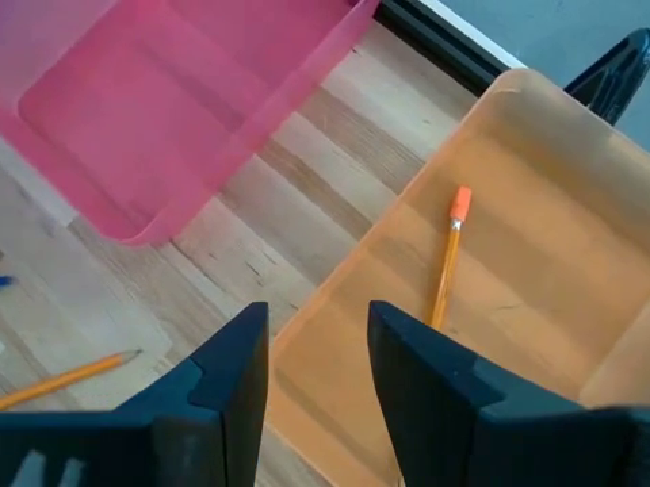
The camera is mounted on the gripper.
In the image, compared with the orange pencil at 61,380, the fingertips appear higher.
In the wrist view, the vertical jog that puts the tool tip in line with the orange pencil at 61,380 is 138 mm down.
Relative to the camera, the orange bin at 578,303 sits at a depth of 299 mm.
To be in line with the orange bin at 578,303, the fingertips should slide 192 mm to the right.
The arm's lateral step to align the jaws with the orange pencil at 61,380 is 163 mm to the left.
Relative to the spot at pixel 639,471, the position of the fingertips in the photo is higher.
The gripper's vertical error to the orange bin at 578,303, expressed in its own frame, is 87 mm down.
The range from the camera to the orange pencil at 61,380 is 301 mm.
